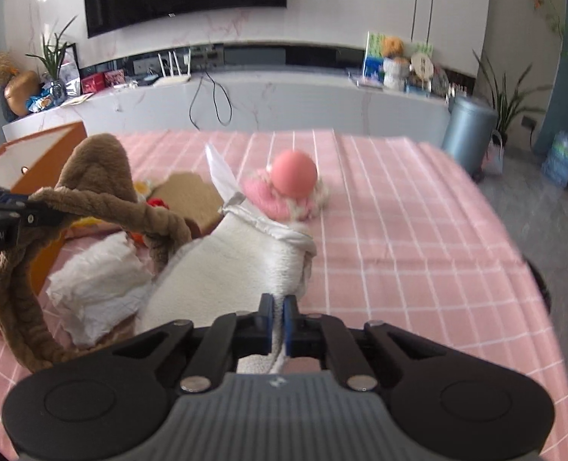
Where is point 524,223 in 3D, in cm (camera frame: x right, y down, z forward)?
(120.0, -4.0, 103.6)

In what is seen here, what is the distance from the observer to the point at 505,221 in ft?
3.399

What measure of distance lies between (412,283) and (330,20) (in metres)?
1.500

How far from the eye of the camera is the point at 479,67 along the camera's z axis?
4.003ft

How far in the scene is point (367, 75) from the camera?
4.522 feet

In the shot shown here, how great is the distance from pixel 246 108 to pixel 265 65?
33.6 cm

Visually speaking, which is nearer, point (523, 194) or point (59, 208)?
point (59, 208)

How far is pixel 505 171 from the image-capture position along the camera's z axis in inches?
54.78

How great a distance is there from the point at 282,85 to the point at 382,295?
1.250m

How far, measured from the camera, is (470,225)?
0.347 meters

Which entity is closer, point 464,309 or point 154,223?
point 154,223

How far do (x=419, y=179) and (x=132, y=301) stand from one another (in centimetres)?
43.8

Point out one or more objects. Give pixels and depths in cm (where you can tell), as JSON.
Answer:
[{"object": "pink checked cloth", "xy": [397, 225], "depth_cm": 33.9}, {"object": "white fleece pouch", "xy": [238, 268]}, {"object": "smooth pink ball", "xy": [294, 172], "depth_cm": 29.8}]

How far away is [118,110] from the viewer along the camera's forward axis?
1.330 metres

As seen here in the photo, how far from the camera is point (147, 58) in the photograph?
1348mm

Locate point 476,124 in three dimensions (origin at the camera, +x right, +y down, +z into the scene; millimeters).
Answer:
(903, -502, 1042)

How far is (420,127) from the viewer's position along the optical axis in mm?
1319

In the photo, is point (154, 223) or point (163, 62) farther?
point (163, 62)
